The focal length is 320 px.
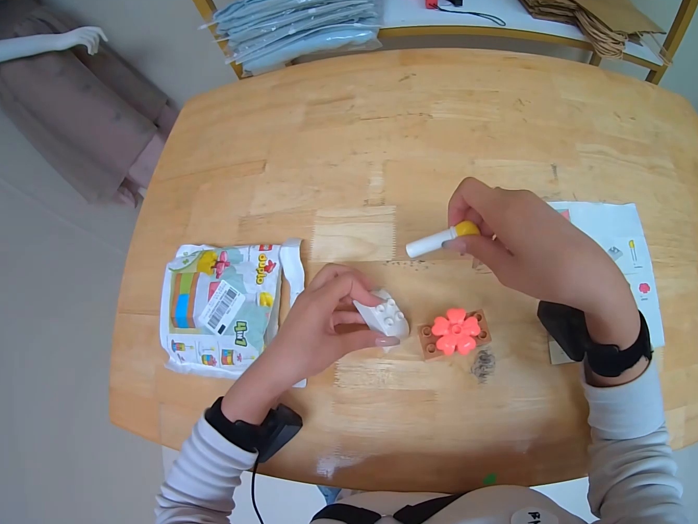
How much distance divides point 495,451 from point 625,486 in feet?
0.50

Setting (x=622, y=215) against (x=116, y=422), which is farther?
(x=116, y=422)

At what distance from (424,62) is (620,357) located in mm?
541

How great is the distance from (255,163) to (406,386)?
1.288 feet

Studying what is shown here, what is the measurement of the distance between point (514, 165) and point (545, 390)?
0.29m

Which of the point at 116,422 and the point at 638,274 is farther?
the point at 116,422

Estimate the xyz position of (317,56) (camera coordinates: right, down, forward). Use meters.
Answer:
(-0.071, -0.397, 0.524)

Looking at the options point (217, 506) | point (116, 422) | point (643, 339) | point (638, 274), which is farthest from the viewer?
point (116, 422)

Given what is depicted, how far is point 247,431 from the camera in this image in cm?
25.4

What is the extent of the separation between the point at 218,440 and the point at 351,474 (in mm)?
152

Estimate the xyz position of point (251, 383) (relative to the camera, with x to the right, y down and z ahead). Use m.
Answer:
(-0.087, 0.103, 0.257)

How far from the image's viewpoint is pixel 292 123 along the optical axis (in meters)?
0.49

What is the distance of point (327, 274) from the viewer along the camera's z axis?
1.037 feet

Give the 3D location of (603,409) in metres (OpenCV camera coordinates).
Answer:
(0.210, 0.120, 0.182)

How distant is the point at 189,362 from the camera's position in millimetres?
361

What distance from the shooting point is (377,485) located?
0.930 ft

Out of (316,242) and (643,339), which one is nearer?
(643,339)

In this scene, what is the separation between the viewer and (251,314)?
14.32 inches

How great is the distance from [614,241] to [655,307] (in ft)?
0.35

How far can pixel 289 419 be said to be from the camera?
0.971ft

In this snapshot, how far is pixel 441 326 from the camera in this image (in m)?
0.26

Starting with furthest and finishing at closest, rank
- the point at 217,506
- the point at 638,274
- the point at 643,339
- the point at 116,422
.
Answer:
the point at 116,422 > the point at 638,274 > the point at 217,506 > the point at 643,339

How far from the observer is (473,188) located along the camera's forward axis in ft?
0.70
